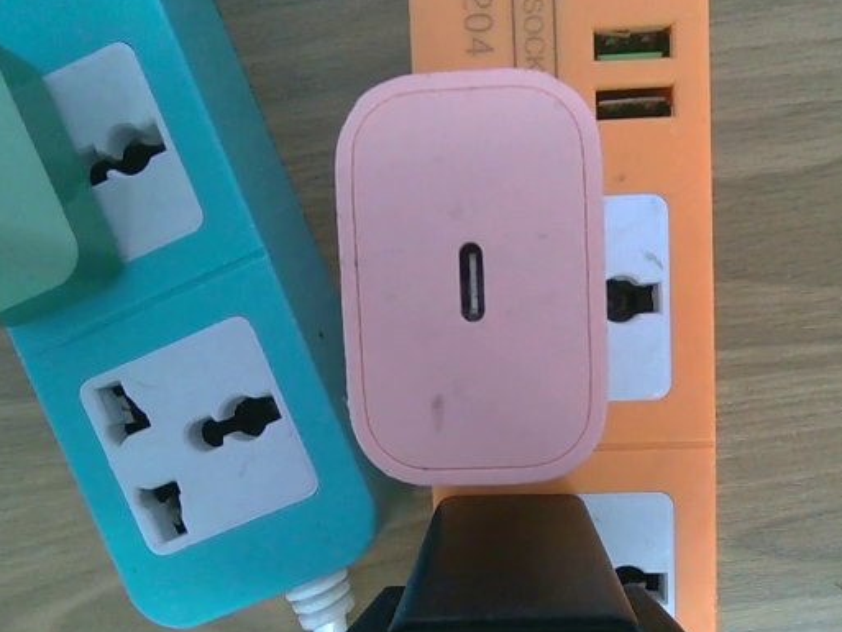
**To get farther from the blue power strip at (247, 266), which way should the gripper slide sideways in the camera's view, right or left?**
right

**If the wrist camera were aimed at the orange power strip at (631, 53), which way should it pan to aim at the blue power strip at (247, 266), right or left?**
left

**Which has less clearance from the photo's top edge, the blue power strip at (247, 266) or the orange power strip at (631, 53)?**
the orange power strip

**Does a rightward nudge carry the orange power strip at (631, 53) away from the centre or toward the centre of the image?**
away from the centre

